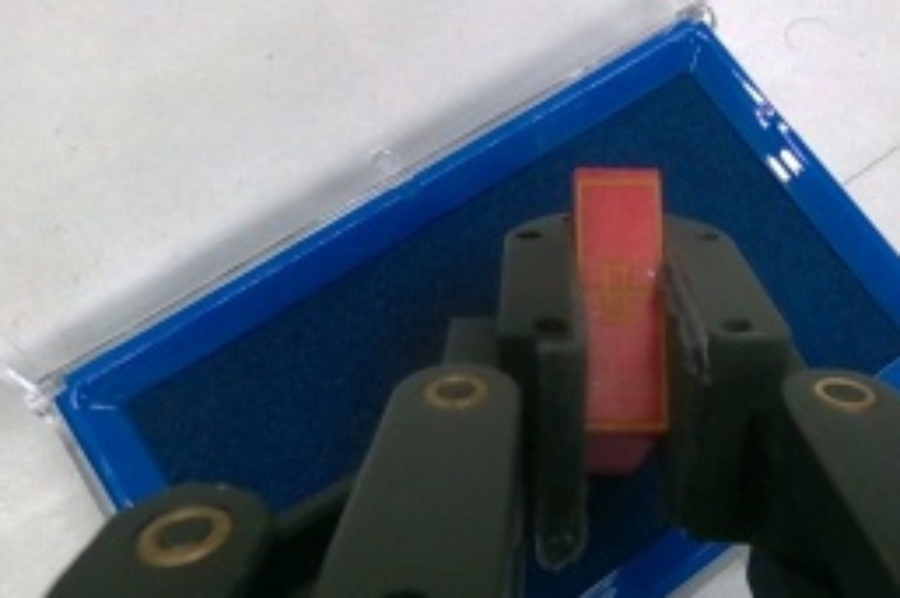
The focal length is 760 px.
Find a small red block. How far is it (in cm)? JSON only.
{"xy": [621, 309], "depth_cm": 10.4}
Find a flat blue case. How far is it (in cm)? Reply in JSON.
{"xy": [393, 330], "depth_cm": 12.8}
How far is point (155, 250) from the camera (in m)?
0.144
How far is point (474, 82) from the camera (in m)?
0.157
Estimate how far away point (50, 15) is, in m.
0.155
